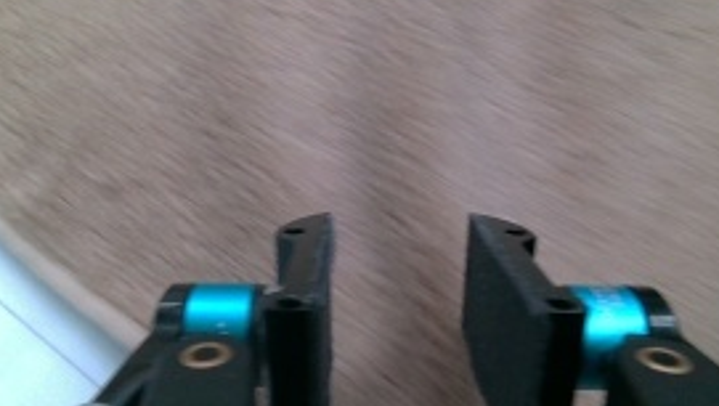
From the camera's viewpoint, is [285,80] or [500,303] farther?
[285,80]

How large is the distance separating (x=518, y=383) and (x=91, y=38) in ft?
0.532

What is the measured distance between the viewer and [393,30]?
0.190 metres

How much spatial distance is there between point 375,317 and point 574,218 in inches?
2.36

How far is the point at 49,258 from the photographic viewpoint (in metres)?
0.132

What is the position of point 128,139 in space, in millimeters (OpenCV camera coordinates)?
(-62, -17, 155)

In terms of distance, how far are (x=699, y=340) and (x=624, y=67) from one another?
0.100 metres

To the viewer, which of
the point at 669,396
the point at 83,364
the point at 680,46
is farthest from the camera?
the point at 680,46

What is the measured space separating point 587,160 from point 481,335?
0.288 ft

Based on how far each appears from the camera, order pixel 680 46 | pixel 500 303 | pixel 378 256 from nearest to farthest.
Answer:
pixel 500 303
pixel 378 256
pixel 680 46

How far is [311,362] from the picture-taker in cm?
7.4

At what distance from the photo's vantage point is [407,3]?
19.9cm

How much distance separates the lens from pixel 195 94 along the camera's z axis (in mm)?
166

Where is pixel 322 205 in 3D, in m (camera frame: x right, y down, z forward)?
(-0.010, 0.001, 0.147)

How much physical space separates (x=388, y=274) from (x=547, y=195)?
50 mm

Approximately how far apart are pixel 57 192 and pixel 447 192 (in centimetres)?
9.9

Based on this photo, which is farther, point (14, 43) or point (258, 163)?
point (14, 43)

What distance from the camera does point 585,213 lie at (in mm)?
152

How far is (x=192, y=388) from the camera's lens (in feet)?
0.206

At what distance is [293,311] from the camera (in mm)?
73

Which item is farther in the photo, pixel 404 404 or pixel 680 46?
pixel 680 46

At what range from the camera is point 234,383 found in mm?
64

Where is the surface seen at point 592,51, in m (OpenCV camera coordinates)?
(0.075, -0.049, 0.191)
